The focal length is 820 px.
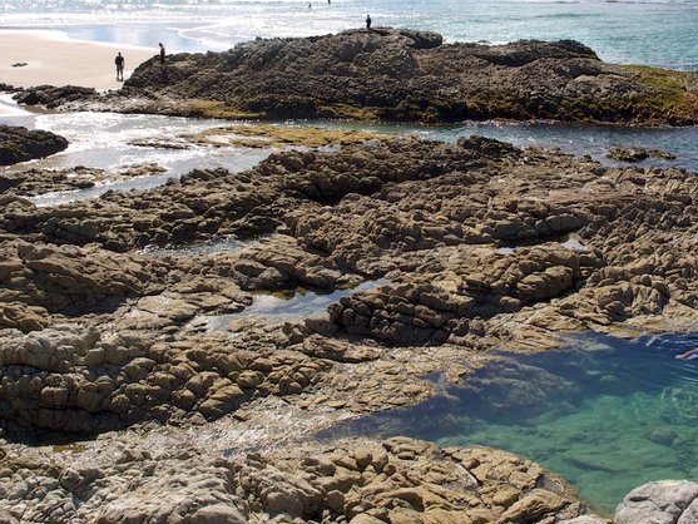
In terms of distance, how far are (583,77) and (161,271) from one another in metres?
32.7

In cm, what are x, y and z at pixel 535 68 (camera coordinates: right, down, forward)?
(1122, -1164, 4759)

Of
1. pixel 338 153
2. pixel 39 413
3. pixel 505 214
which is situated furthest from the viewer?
pixel 338 153

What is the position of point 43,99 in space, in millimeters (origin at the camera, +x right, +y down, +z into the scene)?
(-16210, -8738, 44903)

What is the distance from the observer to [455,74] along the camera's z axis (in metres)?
47.6

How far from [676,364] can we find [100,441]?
37.8 ft

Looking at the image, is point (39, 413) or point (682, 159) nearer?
point (39, 413)

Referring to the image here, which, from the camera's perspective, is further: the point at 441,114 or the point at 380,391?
the point at 441,114

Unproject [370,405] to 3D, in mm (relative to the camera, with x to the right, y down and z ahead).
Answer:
(433, 2704, 15891)

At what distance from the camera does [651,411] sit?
15572 millimetres

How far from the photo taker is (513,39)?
228ft

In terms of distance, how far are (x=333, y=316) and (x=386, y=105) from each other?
28086mm

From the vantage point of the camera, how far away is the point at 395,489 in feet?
40.9

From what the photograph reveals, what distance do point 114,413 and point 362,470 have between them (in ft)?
16.7

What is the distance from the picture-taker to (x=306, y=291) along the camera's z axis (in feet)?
69.5

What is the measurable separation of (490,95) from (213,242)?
25183 millimetres

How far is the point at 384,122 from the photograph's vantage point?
43.5 meters

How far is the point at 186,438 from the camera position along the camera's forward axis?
15.1 meters

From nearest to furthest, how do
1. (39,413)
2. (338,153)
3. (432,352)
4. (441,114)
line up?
1. (39,413)
2. (432,352)
3. (338,153)
4. (441,114)

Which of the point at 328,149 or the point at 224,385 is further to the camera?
the point at 328,149

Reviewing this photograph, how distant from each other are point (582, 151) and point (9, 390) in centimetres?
2692

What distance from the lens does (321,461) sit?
12.9 meters

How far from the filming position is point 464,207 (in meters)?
25.1
